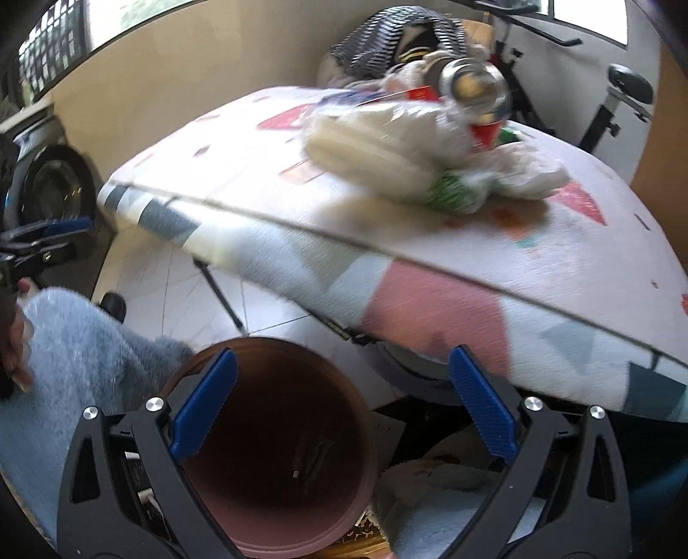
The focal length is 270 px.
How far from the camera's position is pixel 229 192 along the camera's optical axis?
8.60 inches

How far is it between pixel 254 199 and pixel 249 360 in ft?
0.680

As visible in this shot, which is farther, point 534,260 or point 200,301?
point 200,301

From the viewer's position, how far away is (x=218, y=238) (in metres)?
0.185

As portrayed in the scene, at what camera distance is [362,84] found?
0.756 m

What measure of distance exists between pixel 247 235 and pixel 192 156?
23.7 cm

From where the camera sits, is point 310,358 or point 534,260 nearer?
point 534,260

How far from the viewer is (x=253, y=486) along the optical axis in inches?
12.15

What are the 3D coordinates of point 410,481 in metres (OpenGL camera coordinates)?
(0.095, -0.299, -0.288)

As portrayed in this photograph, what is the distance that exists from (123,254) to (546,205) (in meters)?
1.497

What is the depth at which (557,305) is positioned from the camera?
0.401 ft

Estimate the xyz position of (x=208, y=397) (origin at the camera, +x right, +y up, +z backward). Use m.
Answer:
(-0.050, -0.045, -0.081)

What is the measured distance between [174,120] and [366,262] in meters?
1.269

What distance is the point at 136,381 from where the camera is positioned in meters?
0.257

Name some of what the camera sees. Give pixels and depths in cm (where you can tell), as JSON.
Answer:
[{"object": "bag", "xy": [387, 145], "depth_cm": 16.3}, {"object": "washing machine", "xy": [51, 184]}]

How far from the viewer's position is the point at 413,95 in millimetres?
223

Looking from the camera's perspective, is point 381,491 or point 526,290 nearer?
point 526,290

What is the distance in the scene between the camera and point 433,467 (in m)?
0.305
